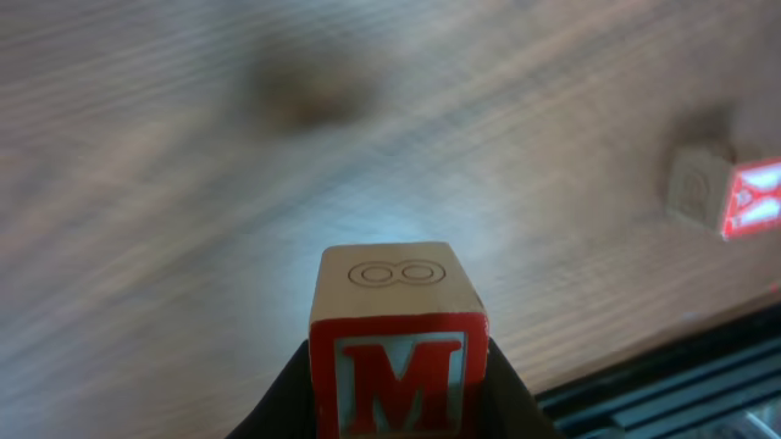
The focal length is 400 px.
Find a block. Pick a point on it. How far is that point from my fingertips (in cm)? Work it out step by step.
Where the fingertips would meet: at (387, 360), depth ≈ 9.5 cm
Block: at (399, 318), depth ≈ 6.8 cm
Ahead = object depth − fingertip depth = 6.8 − 9.5 = -2.7 cm
Right of the fingertips ≈ 0.2 cm
Down from the fingertips ≈ -1.7 cm
Distance = √(ahead² + right² + down²) = √((-2.7)² + 0.2² + (-1.7)²) = 3.2 cm
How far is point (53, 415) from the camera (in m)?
0.172
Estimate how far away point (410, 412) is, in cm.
7.3
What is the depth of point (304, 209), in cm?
15.3
